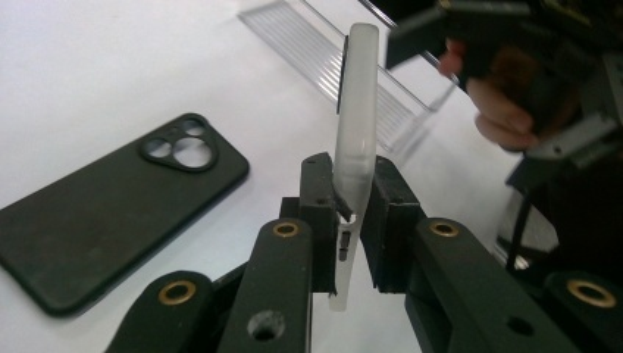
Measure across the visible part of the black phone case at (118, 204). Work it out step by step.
True span ≈ 7.6 cm
Endpoints: (87, 166), (156, 251)
Span in pixels = √((156 − 87)² + (251 − 166)²) = 109 px
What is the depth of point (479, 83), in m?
0.23
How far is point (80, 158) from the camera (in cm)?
23.0
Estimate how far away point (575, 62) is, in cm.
16.0
